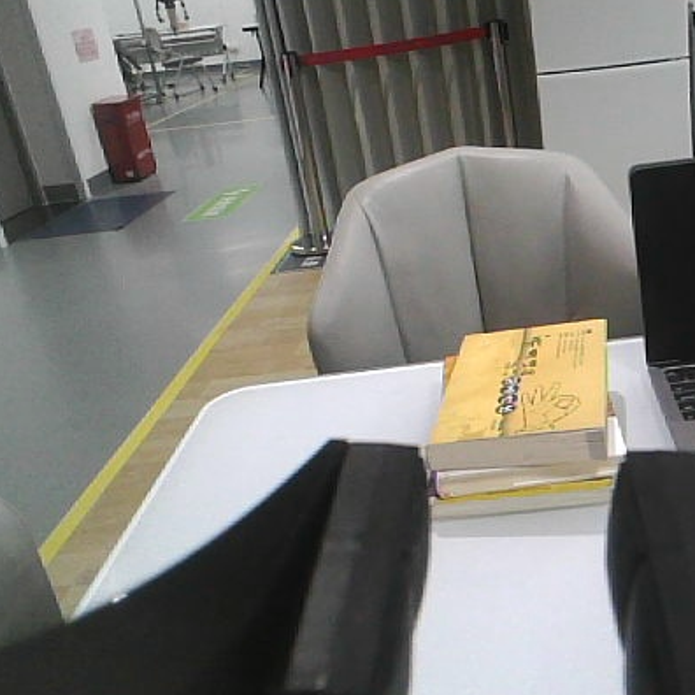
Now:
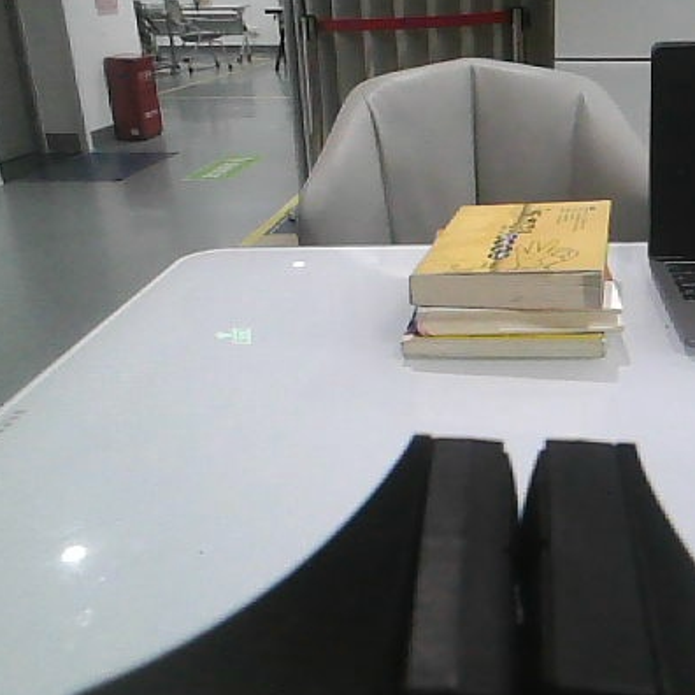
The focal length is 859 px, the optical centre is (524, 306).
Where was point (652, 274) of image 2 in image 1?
[651, 384]
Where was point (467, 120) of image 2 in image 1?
[460, 210]
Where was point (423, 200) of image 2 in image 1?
[427, 298]
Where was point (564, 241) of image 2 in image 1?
[565, 384]
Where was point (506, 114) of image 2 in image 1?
[497, 201]
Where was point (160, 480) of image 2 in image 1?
out of view
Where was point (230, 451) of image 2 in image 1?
hidden
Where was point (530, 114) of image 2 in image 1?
[520, 199]
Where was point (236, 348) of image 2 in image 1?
hidden
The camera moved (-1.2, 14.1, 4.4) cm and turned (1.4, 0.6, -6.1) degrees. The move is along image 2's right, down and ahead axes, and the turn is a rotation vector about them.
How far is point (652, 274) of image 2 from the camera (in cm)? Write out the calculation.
Match in image 1: (651, 384)
Lens distortion: small
Without the rotation = (651, 384) rotated by (-1.4, -0.6, 6.1) degrees = (632, 418)
Shift in y = 418 − 274 = 144 px
Pixels from centre = 418 − 306 = 112 px
Depth = (focal length × move down − pixels from centre × move ahead) / shift = (859 × 14.1 − 112 × 4.4) / 144 = (12111.9 − 492.8) / 144 = 11619.1 / 144 = 80.7 cm
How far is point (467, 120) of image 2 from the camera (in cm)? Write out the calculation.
Match in image 1: (460, 210)
Lens distortion: small
Without the rotation = (460, 210) rotated by (-1.4, -0.6, 6.1) degrees = (461, 224)
Shift in y = 224 − 120 = 104 px
Pixels from centre = 224 − 306 = -82 px
Depth = (focal length × move down − pixels from centre × move ahead) / shift = (859 × 14.1 − (-82) × 4.4) / 104 = (12111.9 − (-360.8)) / 104 = 12472.7 / 104 = 119.9 cm
